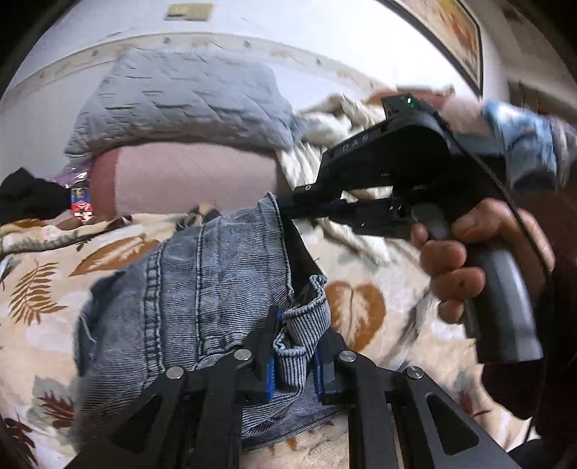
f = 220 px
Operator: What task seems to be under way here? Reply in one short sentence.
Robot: A dark grey piece of clothing or cloth is being handled on a bed, perhaps to fold it.
Operator: The grey quilted pillow located at (180, 97) is how far from the camera? [millimeters] No need to be exact. Just the number.
Robot: 374
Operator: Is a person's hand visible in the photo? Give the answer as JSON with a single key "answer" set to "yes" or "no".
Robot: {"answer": "yes"}
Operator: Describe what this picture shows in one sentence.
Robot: A black gripper reaches toward a dark grey cloth on a bed with a leaf-patterned cover and pillows, while a person's hand holds a black handheld device on the right.
Operator: Determine whether point (242, 323) or point (275, 355) is closer to the camera.
Robot: point (275, 355)
